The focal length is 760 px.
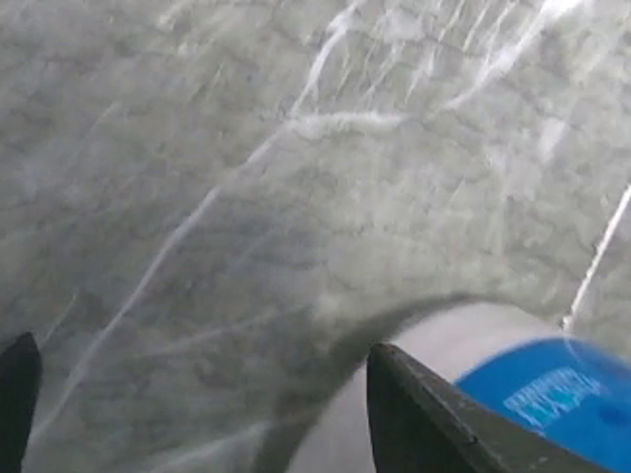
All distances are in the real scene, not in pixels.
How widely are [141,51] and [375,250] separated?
7.4 centimetres

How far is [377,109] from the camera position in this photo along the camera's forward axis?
6.85 inches

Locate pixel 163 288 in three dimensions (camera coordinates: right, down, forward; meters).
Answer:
(-0.033, 0.011, 0.158)

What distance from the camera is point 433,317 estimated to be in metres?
0.194

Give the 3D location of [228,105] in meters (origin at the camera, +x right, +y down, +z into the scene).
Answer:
(-0.018, -0.027, 0.155)

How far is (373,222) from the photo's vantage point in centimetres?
18.2

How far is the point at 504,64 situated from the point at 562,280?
0.218 feet

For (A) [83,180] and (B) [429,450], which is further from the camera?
(A) [83,180]

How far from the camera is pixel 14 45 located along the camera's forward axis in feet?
0.429

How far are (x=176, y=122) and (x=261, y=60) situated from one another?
0.022 m

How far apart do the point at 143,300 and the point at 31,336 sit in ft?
0.079

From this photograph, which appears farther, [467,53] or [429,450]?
[467,53]

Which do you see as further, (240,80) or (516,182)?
(516,182)

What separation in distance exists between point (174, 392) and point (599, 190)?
13.0 cm

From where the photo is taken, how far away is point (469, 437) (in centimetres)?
9.6

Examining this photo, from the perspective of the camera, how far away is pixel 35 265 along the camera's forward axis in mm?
143

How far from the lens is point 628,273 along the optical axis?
9.21 inches

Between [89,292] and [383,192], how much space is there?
72 mm

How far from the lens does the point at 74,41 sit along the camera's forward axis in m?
0.136

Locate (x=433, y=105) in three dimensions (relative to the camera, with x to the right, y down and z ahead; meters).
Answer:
(0.027, -0.030, 0.181)

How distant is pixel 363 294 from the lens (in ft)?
0.609

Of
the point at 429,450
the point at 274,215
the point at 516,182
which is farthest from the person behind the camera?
the point at 516,182

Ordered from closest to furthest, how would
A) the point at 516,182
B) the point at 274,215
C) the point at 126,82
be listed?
the point at 126,82 < the point at 274,215 < the point at 516,182
